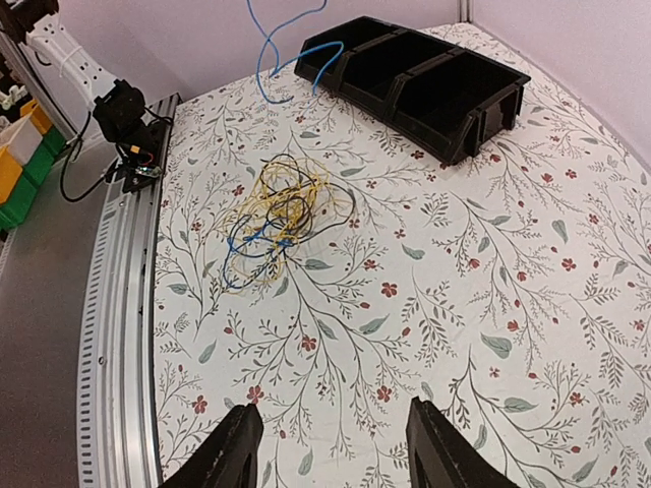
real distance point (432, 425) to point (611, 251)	375 mm
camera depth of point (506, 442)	236 mm
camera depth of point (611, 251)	302 mm
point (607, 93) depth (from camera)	400 mm
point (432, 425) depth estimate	76 mm
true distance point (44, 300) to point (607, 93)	993 mm
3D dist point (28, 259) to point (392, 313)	686 mm
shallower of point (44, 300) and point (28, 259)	point (44, 300)
